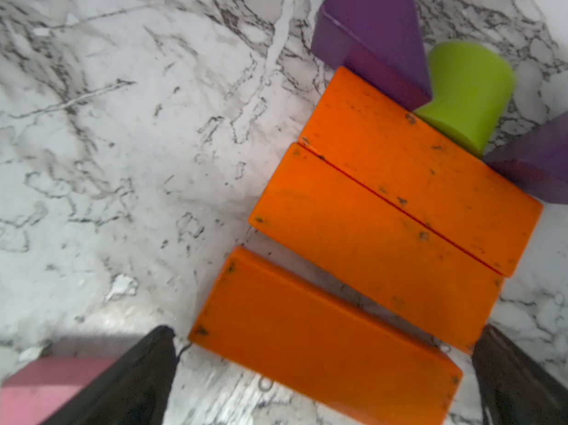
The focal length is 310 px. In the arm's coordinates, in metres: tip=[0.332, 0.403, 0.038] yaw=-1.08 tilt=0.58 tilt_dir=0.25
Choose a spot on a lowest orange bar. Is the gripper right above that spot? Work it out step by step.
Lowest orange bar: at (322, 348)
Going straight down, the gripper lands at: (329, 344)
Error right in the picture ≈ -0.003 m
Error up in the picture ≈ -0.001 m
Picture right, in the arm's axes = (cos(yaw), sin(yaw)) = (cos(-1.08), sin(-1.08)) = (0.471, -0.882)
Picture up, in the arm's axes = (-sin(yaw), cos(yaw)) = (0.882, 0.471)
Move = error right × picture right + error up × picture up = -0.003 × (0.471, -0.882) + (-0.001) × (0.882, 0.471) = (-0.002, 0.002) m
Goal = tip + move = (0.332, 0.403) + (-0.002, 0.002) = (0.330, 0.405) m
Length of the move = √((-0.002)² + 0.002²) = 0.003 m
Lined up (within 0.02 m)? 0.003 < 0.02, so yes
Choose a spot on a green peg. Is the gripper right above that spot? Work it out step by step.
Green peg: at (466, 96)
Going straight down, the gripper lands at: (329, 344)
Error right in the picture ≈ 0.046 m
Error up in the picture ≈ 0.078 m
Picture right, in the arm's axes = (cos(yaw), sin(yaw)) = (cos(-1.08), sin(-1.08)) = (0.471, -0.882)
Picture up, in the arm's axes = (-sin(yaw), cos(yaw)) = (0.882, 0.471)
Move = error right × picture right + error up × picture up = 0.046 × (0.471, -0.882) + 0.078 × (0.882, 0.471) = (0.090, -0.004) m
Goal = tip + move = (0.332, 0.403) + (0.090, -0.004) = (0.422, 0.399) m
Length of the move = √(0.090² + (-0.004)²) = 0.090 m
Lined up (within 0.02 m)? 0.090 ≥ 0.02, so no
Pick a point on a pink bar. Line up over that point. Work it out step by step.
Pink bar: at (39, 397)
Going straight down, the gripper lands at: (329, 344)
Error right in the picture ≈ -0.083 m
Error up in the picture ≈ -0.010 m
Picture right, in the arm's axes = (cos(yaw), sin(yaw)) = (cos(-1.08), sin(-1.08)) = (0.471, -0.882)
Picture up, in the arm's axes = (-sin(yaw), cos(yaw)) = (0.882, 0.471)
Move = error right × picture right + error up × picture up = -0.083 × (0.471, -0.882) + (-0.010) × (0.882, 0.471) = (-0.048, 0.068) m
Goal = tip + move = (0.332, 0.403) + (-0.048, 0.068) = (0.284, 0.471) m
Length of the move = √((-0.048)² + 0.068²) = 0.083 m
Already lined up (within 0.02 m)? 0.083 ≥ 0.02, so no
